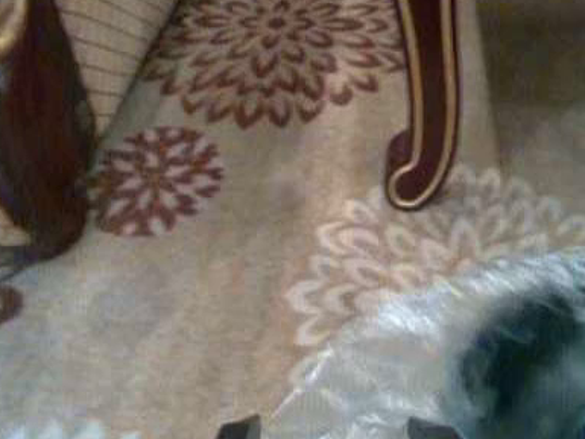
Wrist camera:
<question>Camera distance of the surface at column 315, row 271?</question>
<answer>67.0 centimeters.</answer>
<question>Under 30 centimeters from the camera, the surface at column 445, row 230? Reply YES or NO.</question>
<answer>NO.</answer>
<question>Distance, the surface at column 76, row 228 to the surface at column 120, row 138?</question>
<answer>19.3 centimeters.</answer>
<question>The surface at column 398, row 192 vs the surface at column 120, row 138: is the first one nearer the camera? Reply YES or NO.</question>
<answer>YES.</answer>
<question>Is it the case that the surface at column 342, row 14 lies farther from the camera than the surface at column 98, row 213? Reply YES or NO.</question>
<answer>YES.</answer>
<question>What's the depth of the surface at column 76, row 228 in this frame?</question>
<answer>73.2 centimeters.</answer>
